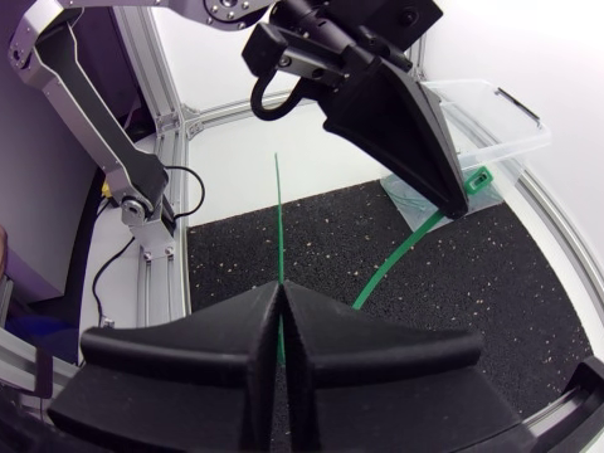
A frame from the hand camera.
The z-distance from the camera to pixel (x=441, y=198) is 12.6cm.
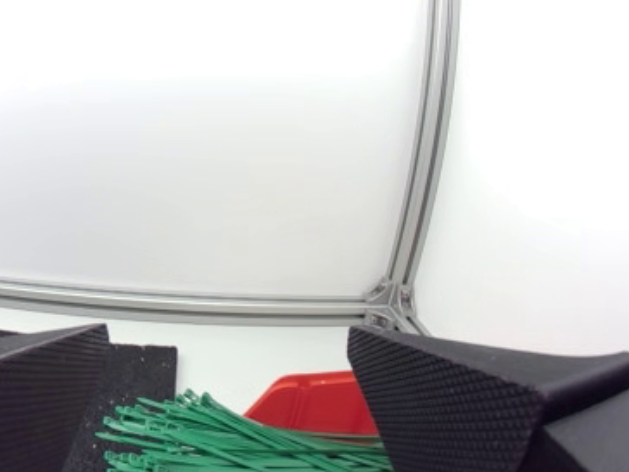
The z-distance from the camera to pixel (x=246, y=446) is 29.4cm.
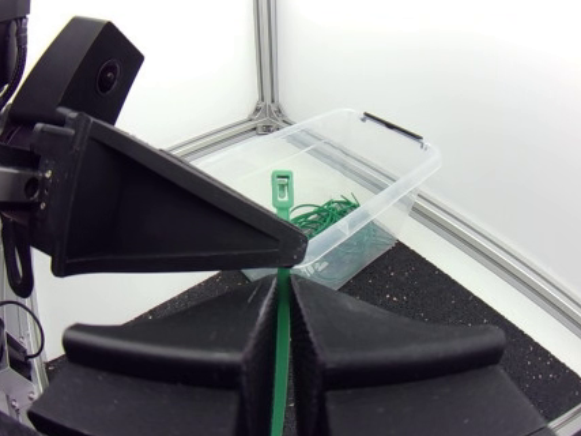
The z-distance from the camera to pixel (x=486, y=209) is 46.9cm.
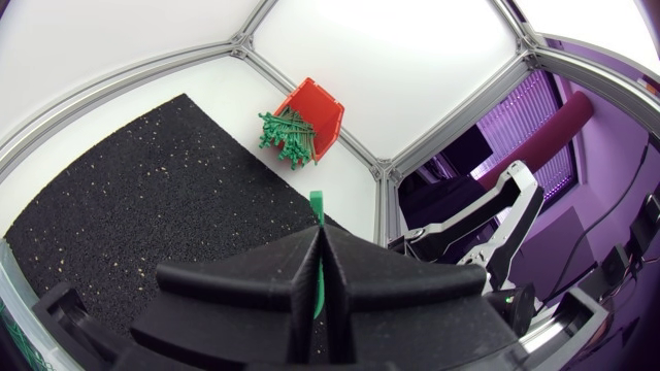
The z-distance from the camera to pixel (x=480, y=162) is 175.8cm.
